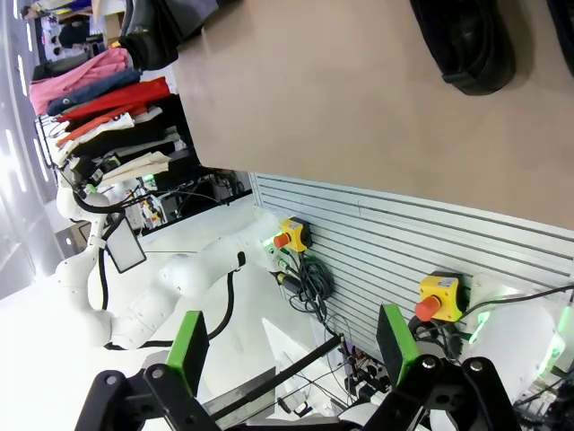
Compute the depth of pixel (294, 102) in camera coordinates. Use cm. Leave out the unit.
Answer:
55.2
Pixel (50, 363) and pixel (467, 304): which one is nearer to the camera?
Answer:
pixel (467, 304)
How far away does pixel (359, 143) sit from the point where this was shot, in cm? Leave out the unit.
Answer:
47.1
